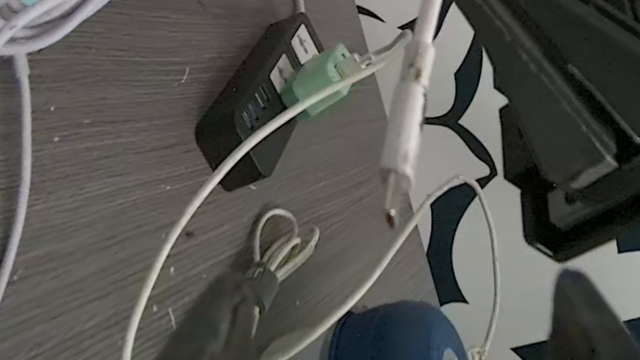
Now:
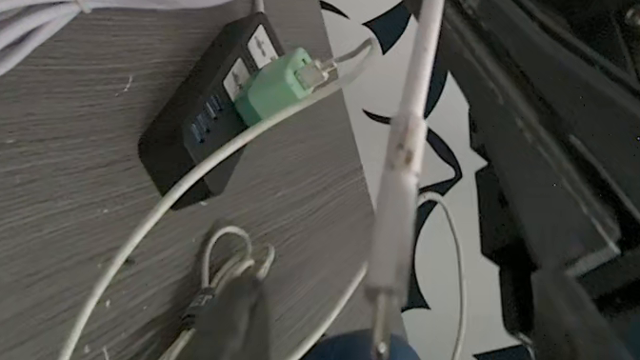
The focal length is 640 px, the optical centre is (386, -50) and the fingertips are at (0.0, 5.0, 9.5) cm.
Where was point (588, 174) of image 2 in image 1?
[585, 98]
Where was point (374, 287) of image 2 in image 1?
[387, 177]
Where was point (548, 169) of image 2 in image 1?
[550, 95]
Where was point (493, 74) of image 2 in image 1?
[500, 14]
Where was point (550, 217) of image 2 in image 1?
[556, 139]
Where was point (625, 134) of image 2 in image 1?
[617, 62]
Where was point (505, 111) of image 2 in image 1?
[511, 47]
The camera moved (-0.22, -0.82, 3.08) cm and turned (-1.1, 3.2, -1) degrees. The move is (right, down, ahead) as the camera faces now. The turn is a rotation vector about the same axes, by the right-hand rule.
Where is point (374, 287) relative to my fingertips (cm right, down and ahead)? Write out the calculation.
In image 1: (387, 177)
Lens distortion: small
Without the rotation = (387, 177) rotated by (1.1, -3.2, 1) degrees = (347, 163)
Shift in y = 163 - 287 = -124 px
Pixels from centre = 163 - (-50) = 213 px
Depth = (focal length * move down - pixels from centre * move ahead) / shift = (640 * (-0.82) - 213 * 3.08) / (-124) = (-524.8 - 656.04) / (-124) = -1180.84 / (-124) = 9.5 cm
Right of the camera ~ -0.2 cm
Down from the camera ~ 4.7 cm
Offset = (right, down, depth) - fingertips = (-0.2, 4.7, 9.5) - (0.0, 5.0, 9.5) = (-0.2, -0.3, 0.0) cm
Is that point where the fingertips would close? yes
